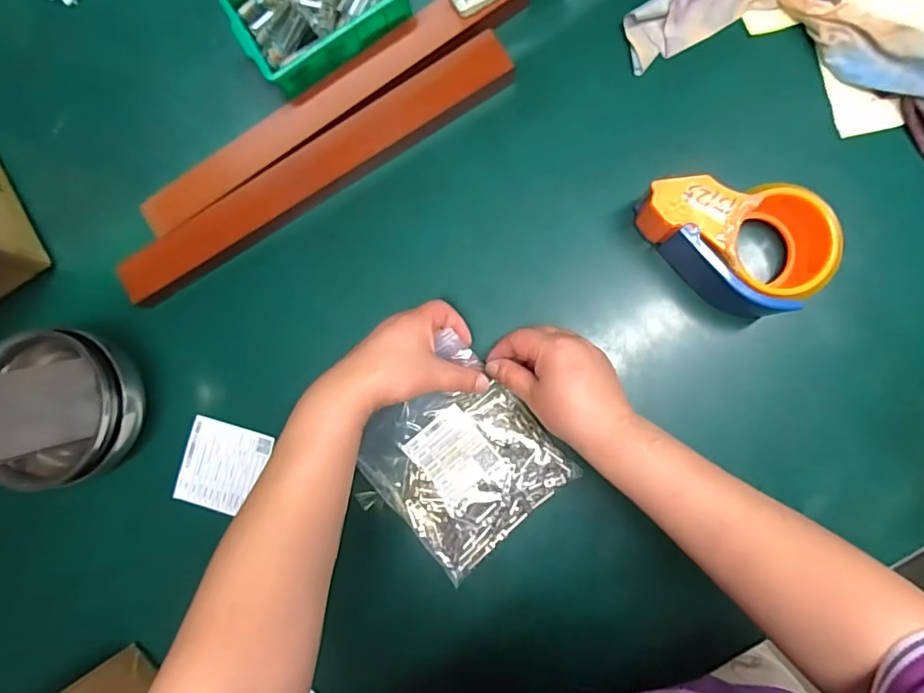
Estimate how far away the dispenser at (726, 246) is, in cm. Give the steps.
Edge pixels: (634, 224), (843, 248)
Actual size ≈ 16.6 cm
Size in the image = sqrt((843 - 634)^2 + (248 - 224)^2) = 210 px
Focal length ≈ 500 px
Depth = focal length * actual size / size in the image = 500 * 16.6 / 210 = 39.5 cm
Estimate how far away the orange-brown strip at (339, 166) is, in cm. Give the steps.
Edge pixels: (126, 293), (505, 50)
Actual size ≈ 41.3 cm
Size in the image = sqrt((505 - 126)^2 + (293 - 50)^2) = 450 px
Depth = focal length * actual size / size in the image = 500 * 41.3 / 450 = 45.9 cm
